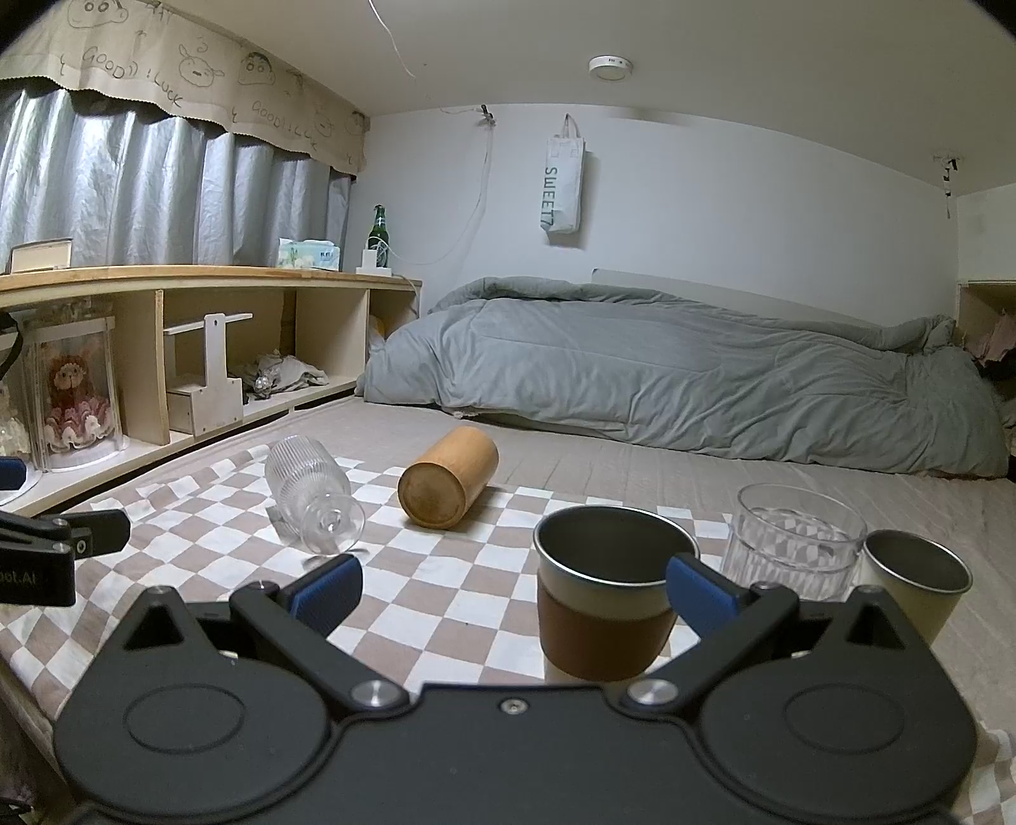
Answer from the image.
For a robot that picked up the small metal cup at (912, 556), which way would it carry it to reach the wooden cup at (446, 480), left or right in the frame?

left

Which way, closer to the camera or farther from it, must the wooden cup at (446, 480) be carried to arrive at the small metal cup at (912, 556)?

closer

In the image, is the checkered cloth at (446, 608) up or down from the wooden cup at (446, 480)?

down

In the wrist camera image, does the small metal cup at (912, 556) need to be moved right or left to be at the checkered cloth at (446, 608)?

left

